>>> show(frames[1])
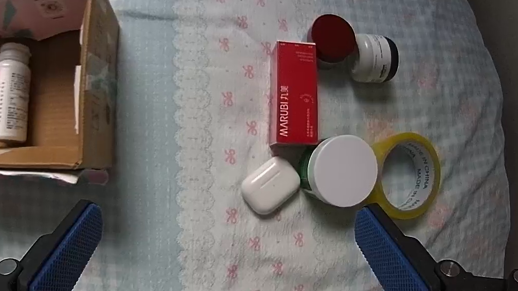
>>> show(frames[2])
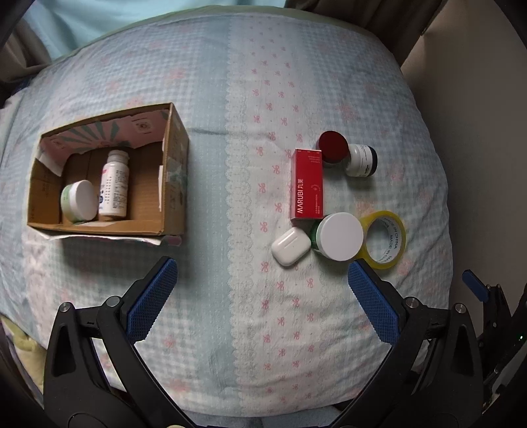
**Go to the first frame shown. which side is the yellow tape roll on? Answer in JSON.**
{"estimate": "right"}

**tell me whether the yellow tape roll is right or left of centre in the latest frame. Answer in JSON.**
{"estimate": "right"}

